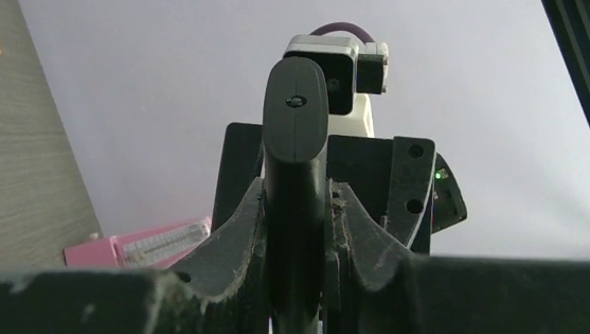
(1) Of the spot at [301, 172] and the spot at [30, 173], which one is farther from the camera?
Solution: The spot at [30, 173] is deeper.
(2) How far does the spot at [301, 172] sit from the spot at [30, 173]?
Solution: I'd say 672 mm.
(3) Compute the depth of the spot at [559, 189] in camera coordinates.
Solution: Somewhere near 865 mm.
